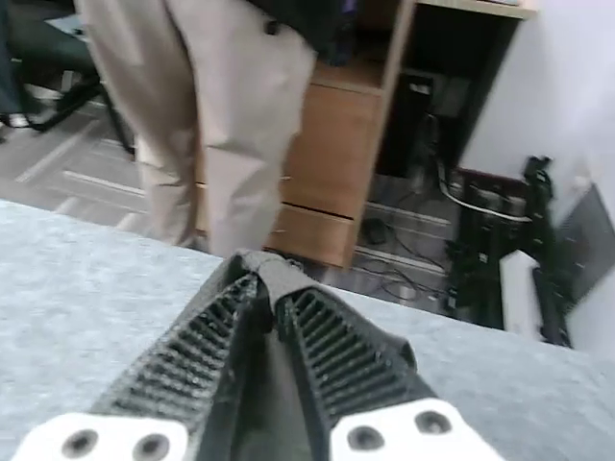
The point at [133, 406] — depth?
8.2 cm
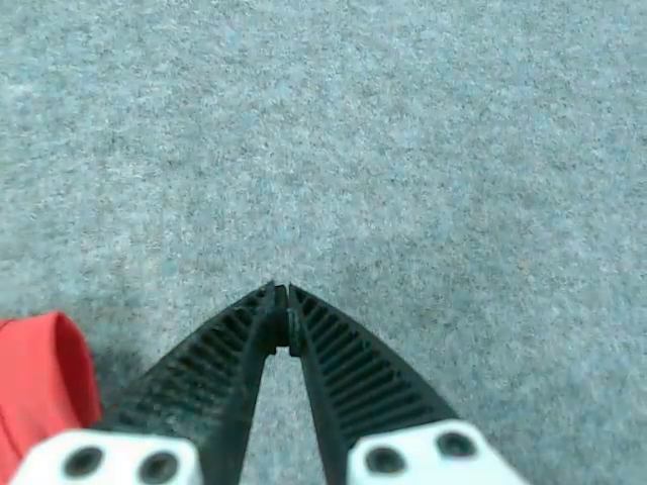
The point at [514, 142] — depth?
22.6 cm
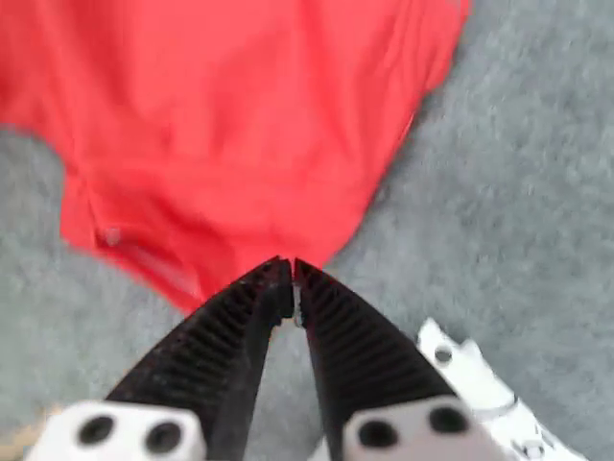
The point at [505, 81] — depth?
23.9 cm
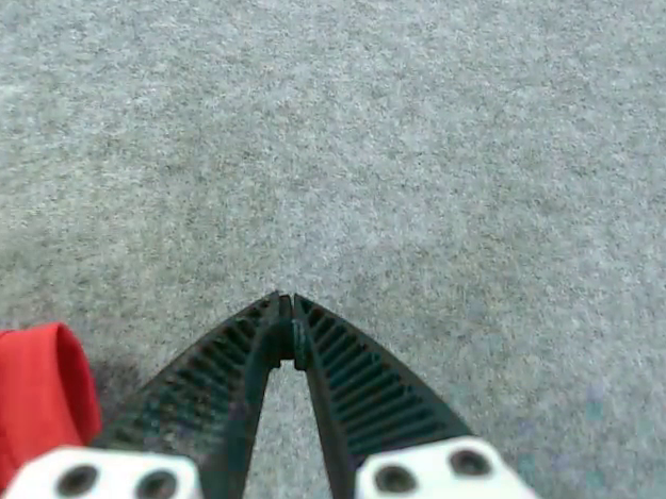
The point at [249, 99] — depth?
22.8 cm
